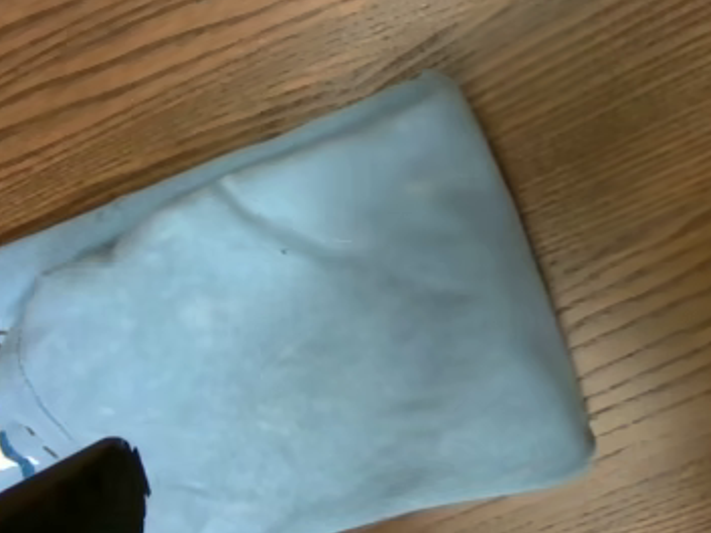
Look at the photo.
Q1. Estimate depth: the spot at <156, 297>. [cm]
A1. 22.7

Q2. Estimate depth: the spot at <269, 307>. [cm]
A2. 22.1

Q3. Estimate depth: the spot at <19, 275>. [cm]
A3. 25.5

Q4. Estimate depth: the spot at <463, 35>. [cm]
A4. 21.3

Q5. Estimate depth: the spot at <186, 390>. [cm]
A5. 23.7

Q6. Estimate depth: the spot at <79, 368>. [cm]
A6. 24.3

